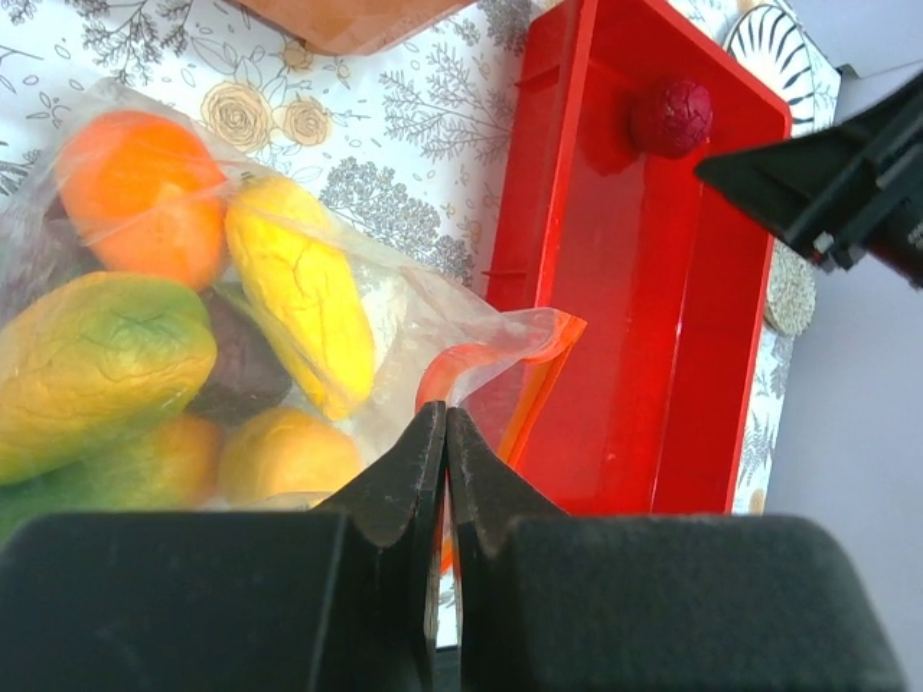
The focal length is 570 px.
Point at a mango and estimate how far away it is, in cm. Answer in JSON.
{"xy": [296, 277], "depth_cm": 25.3}
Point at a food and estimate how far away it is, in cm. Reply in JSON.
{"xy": [110, 353], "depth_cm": 20.2}
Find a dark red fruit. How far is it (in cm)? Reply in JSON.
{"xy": [671, 114], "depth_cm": 45.3}
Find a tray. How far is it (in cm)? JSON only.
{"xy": [613, 237], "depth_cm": 50.6}
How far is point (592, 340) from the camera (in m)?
0.502
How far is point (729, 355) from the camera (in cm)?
53.7
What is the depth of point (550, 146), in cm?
37.0
